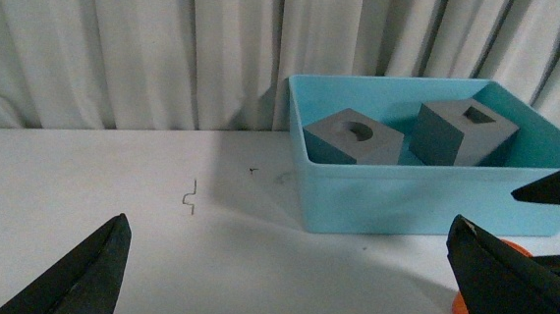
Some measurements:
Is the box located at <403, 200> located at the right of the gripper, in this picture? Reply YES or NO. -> YES
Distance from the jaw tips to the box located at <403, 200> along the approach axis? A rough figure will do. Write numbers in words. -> twenty-five centimetres
